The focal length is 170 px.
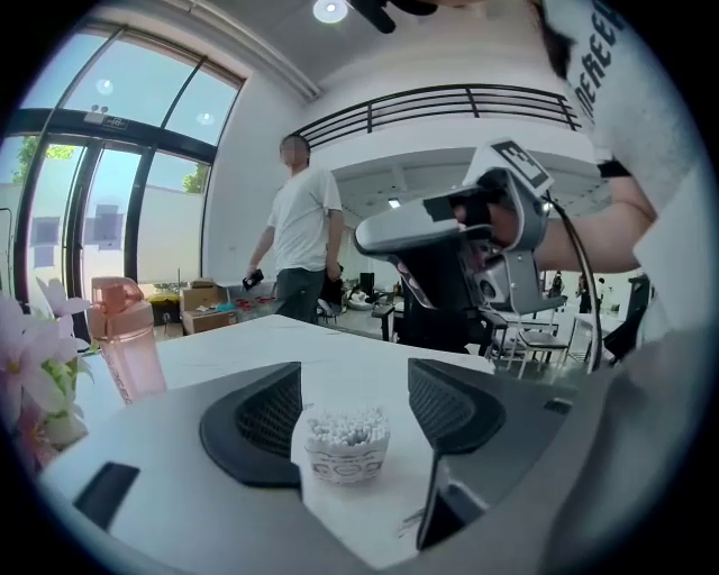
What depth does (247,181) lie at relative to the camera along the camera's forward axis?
197.3cm

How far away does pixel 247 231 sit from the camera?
210.8cm

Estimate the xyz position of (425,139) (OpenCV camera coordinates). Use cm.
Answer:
(75.4, -159.4, 148.4)

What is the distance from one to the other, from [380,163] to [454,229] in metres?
2.294

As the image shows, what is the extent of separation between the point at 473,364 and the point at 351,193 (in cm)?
362.5

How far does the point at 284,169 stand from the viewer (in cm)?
244.9

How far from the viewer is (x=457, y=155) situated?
149.2cm

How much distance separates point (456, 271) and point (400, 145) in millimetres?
2196

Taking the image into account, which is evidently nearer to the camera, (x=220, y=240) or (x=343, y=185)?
(x=220, y=240)

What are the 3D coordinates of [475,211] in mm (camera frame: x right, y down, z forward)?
(88, -53, 106)

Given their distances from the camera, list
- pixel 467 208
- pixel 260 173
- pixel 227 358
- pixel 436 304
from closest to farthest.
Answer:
pixel 467 208 → pixel 436 304 → pixel 227 358 → pixel 260 173

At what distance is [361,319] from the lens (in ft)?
11.348

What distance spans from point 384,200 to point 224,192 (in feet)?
9.849

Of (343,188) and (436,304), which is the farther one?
(343,188)

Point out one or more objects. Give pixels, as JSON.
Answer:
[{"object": "cotton swab container", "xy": [346, 441]}]

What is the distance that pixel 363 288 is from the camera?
5.196 meters

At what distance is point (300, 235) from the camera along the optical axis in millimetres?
876

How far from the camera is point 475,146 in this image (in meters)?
1.275
